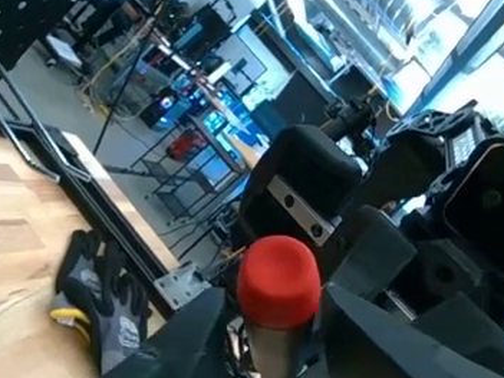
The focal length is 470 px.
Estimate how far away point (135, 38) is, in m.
4.75
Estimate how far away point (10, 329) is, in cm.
40.2
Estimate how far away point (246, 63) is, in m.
4.88
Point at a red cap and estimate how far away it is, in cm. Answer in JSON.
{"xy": [279, 291], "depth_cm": 7.3}
